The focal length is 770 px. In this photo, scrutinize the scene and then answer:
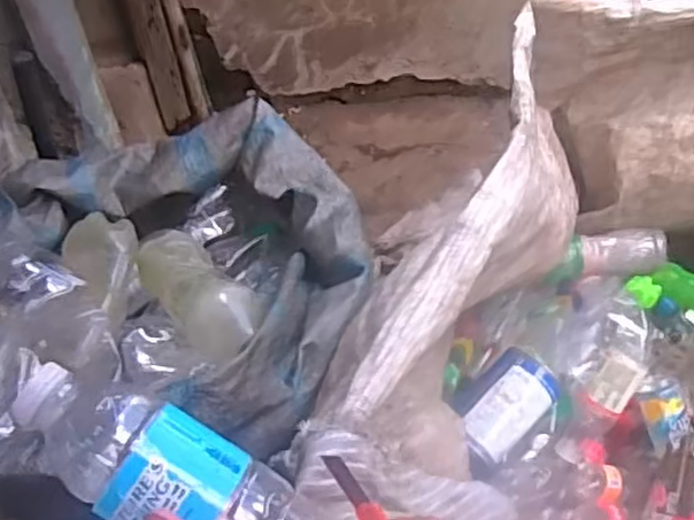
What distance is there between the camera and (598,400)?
111.2 centimetres

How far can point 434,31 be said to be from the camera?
7.842 feet

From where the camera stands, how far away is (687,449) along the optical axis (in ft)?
3.445

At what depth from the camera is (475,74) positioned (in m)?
2.456

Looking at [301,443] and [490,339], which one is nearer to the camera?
[301,443]

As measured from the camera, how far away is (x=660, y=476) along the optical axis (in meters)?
1.076

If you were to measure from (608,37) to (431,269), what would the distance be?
0.702 m

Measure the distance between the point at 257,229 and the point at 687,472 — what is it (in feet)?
2.253

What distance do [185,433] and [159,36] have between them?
2.028 metres

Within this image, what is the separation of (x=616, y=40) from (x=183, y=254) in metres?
0.783

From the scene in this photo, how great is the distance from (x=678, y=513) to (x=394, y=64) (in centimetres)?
171.1

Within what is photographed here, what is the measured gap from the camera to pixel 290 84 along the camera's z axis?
7.982ft

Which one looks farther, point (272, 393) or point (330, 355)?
point (330, 355)

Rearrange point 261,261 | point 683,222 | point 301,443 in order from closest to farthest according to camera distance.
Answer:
point 301,443 → point 261,261 → point 683,222

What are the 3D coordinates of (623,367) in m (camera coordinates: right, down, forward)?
(0.391, 0.153, 1.094)

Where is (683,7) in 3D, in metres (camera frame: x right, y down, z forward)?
(0.518, -0.389, 1.207)

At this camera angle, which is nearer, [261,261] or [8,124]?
[261,261]

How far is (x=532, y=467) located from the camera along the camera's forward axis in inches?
41.62

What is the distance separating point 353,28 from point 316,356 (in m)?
1.735

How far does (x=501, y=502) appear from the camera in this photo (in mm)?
746

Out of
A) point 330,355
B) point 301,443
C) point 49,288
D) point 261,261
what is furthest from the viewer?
point 261,261

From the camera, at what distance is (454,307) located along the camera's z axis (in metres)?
0.741

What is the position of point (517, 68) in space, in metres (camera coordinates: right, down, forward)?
(0.233, -0.262, 1.065)
